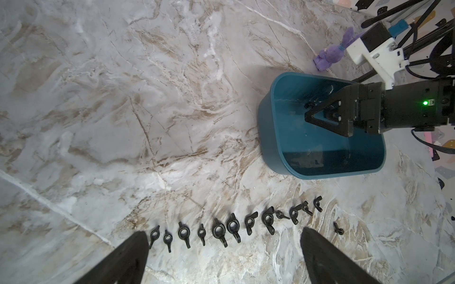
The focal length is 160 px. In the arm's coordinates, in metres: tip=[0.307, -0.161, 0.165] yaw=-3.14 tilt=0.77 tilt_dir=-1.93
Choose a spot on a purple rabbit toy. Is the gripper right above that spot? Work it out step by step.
Purple rabbit toy: pixel (330, 55)
Spot straight below the gripper: (191, 209)
Offset right in the picture ≈ 0.269 m
Offset up in the picture ≈ 0.285 m
Picture right, in the arm's axes = (cos(yaw), sin(yaw)) = (cos(-3.14), sin(-3.14)) = (-1.000, -0.002)
Picture up, in the arm's axes = (-sin(yaw), cos(yaw)) = (0.002, -1.000)
Move = offset right × picture right + offset up × picture up = 0.269 × (-1.000, -0.002) + 0.285 × (0.002, -1.000) = (-0.268, -0.286) m
New position = tip + move = (0.307, -0.161) + (-0.268, -0.286) = (0.039, -0.447) m
Distance to move = √((-0.268)² + (-0.286)²) = 0.392 m
Lined up (within 0.02 m)? 0.392 ≥ 0.02, so no
